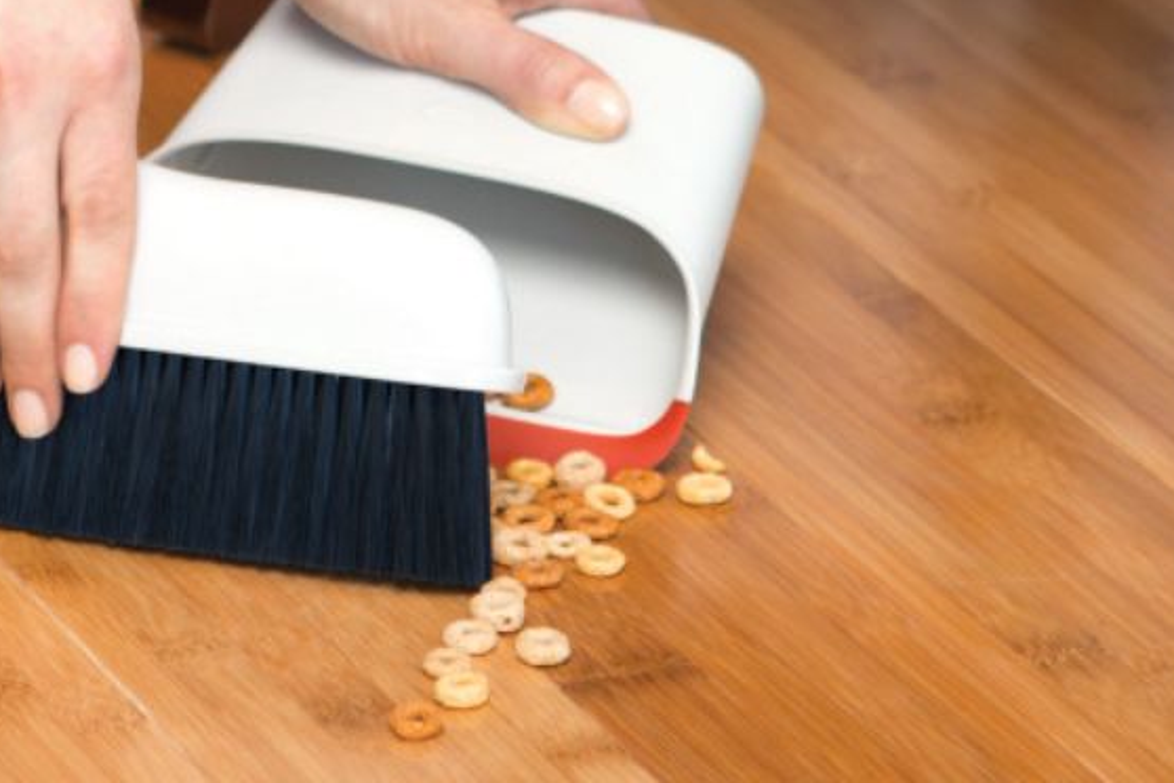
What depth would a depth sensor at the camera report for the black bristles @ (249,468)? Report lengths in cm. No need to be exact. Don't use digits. one hundred thirty centimetres
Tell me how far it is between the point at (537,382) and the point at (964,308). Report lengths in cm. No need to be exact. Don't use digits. seventeen centimetres
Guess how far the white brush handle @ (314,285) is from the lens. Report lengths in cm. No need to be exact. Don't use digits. one hundred twenty-eight centimetres
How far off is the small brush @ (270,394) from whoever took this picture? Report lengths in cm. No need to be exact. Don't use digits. one hundred twenty-nine centimetres
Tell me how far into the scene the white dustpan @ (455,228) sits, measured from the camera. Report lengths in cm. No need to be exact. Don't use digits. one hundred twenty-nine centimetres
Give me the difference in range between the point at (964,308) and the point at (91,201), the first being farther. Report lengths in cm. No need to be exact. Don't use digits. twenty-four centimetres
